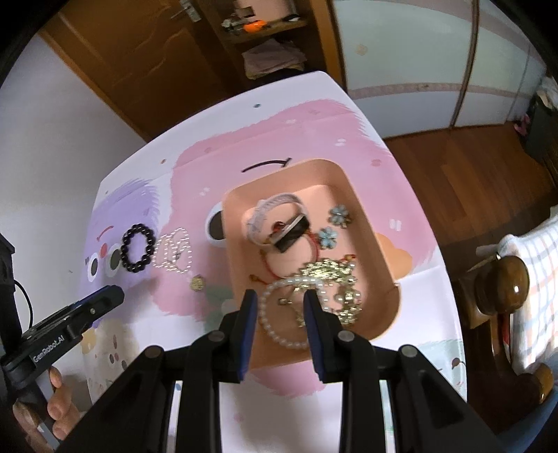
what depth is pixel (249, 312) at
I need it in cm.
about 9.5 cm
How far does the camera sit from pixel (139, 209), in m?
about 0.333 m
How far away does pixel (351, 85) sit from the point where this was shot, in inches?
about 26.5 in
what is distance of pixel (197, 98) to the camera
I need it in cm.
about 113.9 cm
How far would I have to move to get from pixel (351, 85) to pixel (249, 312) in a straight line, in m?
about 0.937 m
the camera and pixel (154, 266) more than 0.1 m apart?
yes
